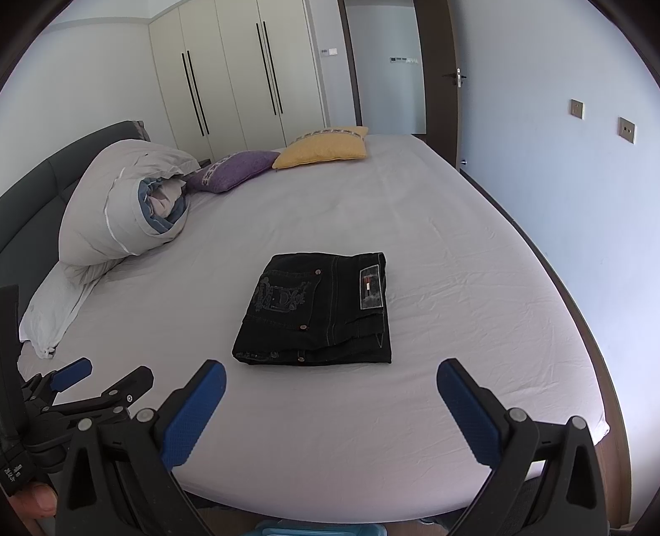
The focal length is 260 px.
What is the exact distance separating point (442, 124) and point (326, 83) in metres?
1.27

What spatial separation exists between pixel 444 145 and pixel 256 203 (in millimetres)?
2173

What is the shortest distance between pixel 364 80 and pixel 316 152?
9.414ft

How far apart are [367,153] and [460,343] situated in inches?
36.01

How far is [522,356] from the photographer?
0.32 m

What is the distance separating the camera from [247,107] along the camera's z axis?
198.3cm

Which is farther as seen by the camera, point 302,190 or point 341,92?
point 341,92

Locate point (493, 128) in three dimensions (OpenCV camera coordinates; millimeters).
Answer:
(1273, -1119, 1490)

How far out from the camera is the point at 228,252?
641 millimetres

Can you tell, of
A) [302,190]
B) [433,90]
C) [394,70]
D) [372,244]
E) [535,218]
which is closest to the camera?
[372,244]

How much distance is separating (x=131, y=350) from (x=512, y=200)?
85.89 inches

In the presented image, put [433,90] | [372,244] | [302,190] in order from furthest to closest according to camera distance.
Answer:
1. [433,90]
2. [302,190]
3. [372,244]

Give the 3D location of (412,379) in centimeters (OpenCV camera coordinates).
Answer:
(12.8, 17.0, 35.3)

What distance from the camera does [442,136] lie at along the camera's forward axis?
215.3 cm

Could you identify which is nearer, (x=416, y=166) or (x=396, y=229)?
(x=396, y=229)

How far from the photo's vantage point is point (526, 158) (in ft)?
3.98

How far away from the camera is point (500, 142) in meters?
1.46

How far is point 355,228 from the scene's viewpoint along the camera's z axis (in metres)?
0.64

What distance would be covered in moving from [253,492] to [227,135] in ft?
8.77

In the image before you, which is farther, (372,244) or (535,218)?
(535,218)

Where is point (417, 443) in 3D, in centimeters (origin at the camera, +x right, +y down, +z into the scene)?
(12.4, 24.2, 28.2)

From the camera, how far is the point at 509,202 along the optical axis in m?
1.52

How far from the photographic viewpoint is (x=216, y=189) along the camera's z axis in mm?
1000
